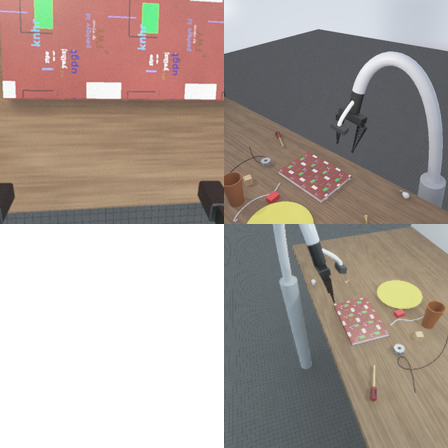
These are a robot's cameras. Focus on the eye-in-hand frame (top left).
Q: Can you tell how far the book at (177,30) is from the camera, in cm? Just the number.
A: 19.5
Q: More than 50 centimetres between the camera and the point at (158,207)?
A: yes
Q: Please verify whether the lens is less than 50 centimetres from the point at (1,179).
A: yes
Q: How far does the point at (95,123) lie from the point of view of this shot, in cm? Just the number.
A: 21.2
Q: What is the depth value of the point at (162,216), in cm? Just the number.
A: 108.7
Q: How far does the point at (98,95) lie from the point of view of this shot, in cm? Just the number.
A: 19.3
